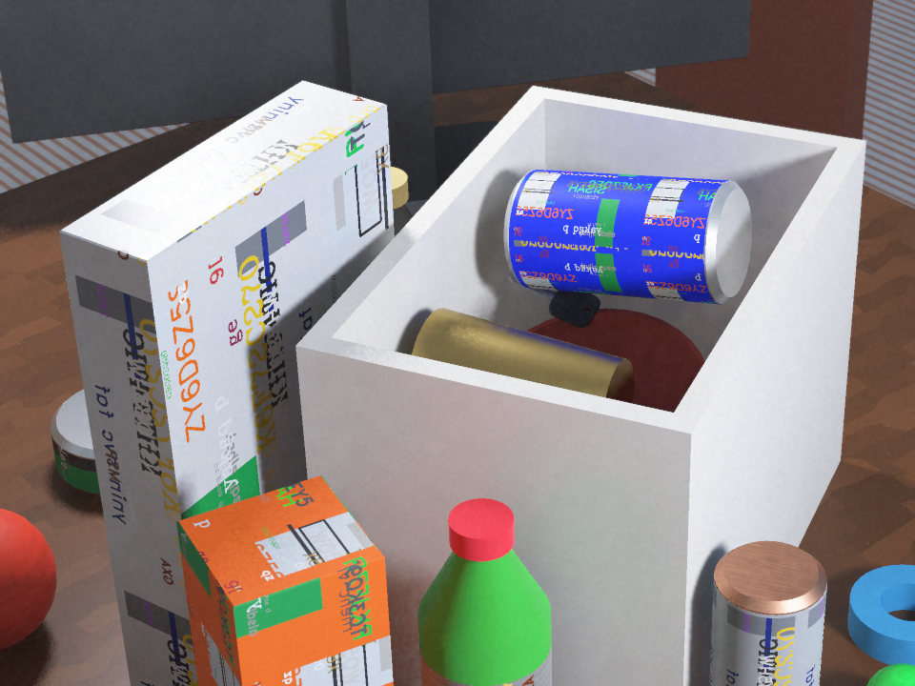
In camera coordinates, the key at (x=567, y=304) has a depth of 1179 millimeters.
Taking the bottle at (x=484, y=608) as the reference, the monitor at (x=336, y=48) is farther away by 552 millimeters.
The box at (x=214, y=332) appears at a camera distance of 1018 millimeters.
Comparing point (x=414, y=95) with point (x=799, y=506), the nearer to the camera is point (x=799, y=506).
The distance from the camera to point (x=550, y=229) is 1135 millimeters.
